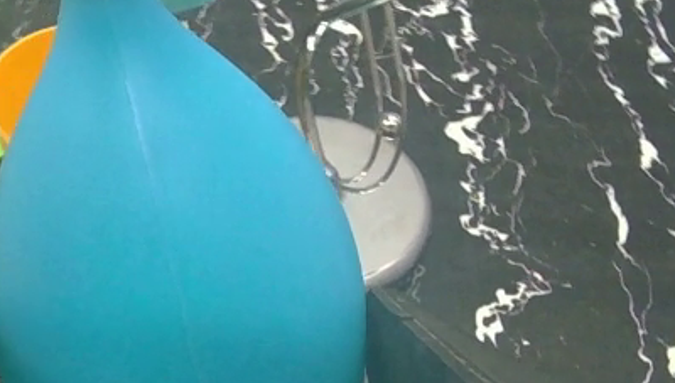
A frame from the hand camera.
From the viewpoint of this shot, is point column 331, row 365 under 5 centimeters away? No.
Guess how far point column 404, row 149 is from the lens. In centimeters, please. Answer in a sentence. Seen from the camera, point column 404, row 149 lies at a depth of 53.8 centimeters.
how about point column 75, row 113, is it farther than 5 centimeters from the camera Yes.
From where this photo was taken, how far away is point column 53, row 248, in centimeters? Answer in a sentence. In this image, the depth of point column 53, row 248 is roughly 10.4 centimeters.
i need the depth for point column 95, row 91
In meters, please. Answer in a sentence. Point column 95, row 91 appears at a camera distance of 0.101 meters.
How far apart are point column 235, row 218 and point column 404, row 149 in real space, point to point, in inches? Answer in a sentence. The real-world distance between point column 235, row 218 and point column 404, row 149 is approximately 17.1 inches.
